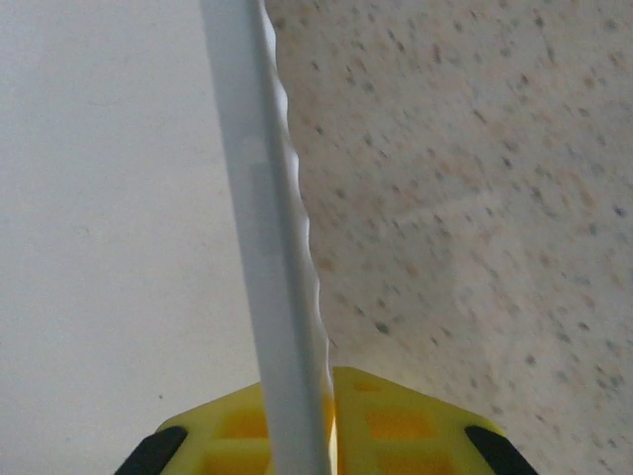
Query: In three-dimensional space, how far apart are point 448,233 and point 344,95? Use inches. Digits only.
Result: 2.2
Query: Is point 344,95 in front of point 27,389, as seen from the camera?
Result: Yes.
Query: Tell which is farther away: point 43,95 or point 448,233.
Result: point 43,95
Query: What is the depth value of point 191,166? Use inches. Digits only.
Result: 5.4
